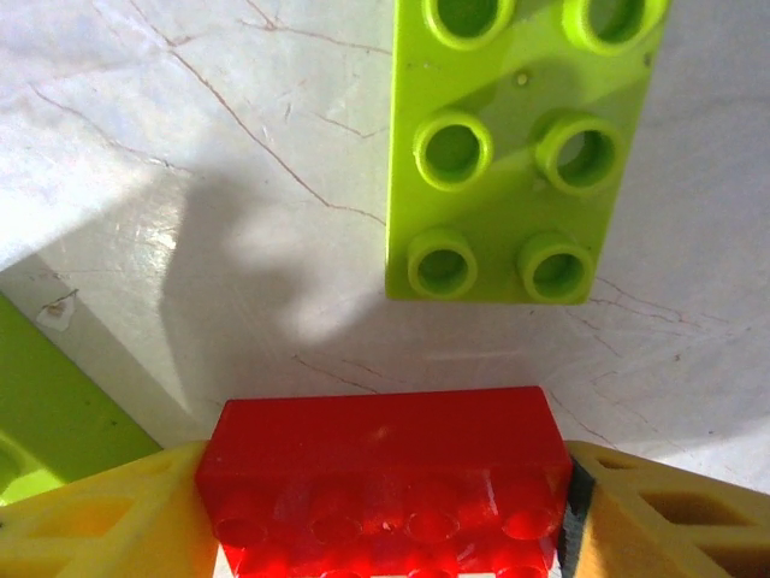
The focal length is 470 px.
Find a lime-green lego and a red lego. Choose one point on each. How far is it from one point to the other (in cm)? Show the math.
Lime-green lego: at (517, 158), depth ≈ 6.0 cm
Red lego: at (385, 471), depth ≈ 7.8 cm
Difference in the image plane ≈ 5.0 cm
Depth difference = 7.8 - 6.0 = 1.8 cm
Total distance = sqrt(difference in the image plane^2 + depth difference^2) = sqrt(5.0^2 + 1.8^2) = 5.3 cm
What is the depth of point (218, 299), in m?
0.084
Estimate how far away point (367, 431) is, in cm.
8.5
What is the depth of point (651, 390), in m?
0.093
